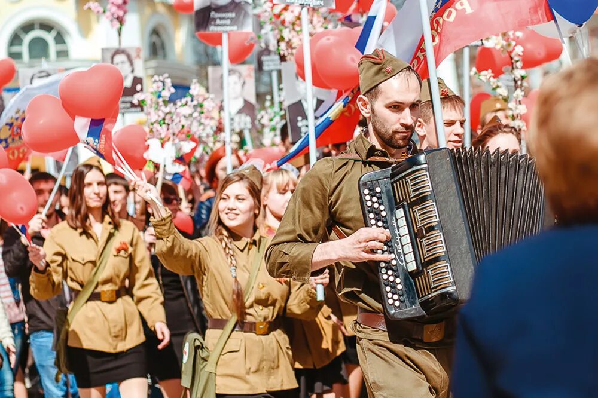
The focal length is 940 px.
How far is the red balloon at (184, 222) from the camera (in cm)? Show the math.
Edges: (172, 218), (194, 229)
Real span ≈ 20.8 cm
Span in pixels = sqrt((194 - 172)^2 + (229 - 218)^2) = 25 px
Distance from the camera = focal length * real span / span in pixels = 940 * 20.8 / 25 = 782.1 cm
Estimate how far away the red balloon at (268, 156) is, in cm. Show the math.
Edges: (246, 156), (286, 153)
Real span ≈ 39.0 cm
Span in pixels = sqrt((286 - 246)^2 + (156 - 153)^2) = 40 px
Distance from the camera = focal length * real span / span in pixels = 940 * 39.0 / 40 = 916.5 cm
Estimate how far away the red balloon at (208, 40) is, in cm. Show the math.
Edges: (195, 34), (221, 35)
Real span ≈ 29.0 cm
Span in pixels = sqrt((221 - 195)^2 + (35 - 34)^2) = 26 px
Distance from the camera = focal length * real span / span in pixels = 940 * 29.0 / 26 = 1048.5 cm
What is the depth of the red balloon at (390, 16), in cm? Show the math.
Edges: (390, 1), (384, 29)
Real span ≈ 26.1 cm
Span in pixels = sqrt((390 - 384)^2 + (29 - 1)^2) = 29 px
Distance from the camera = focal length * real span / span in pixels = 940 * 26.1 / 29 = 846.0 cm
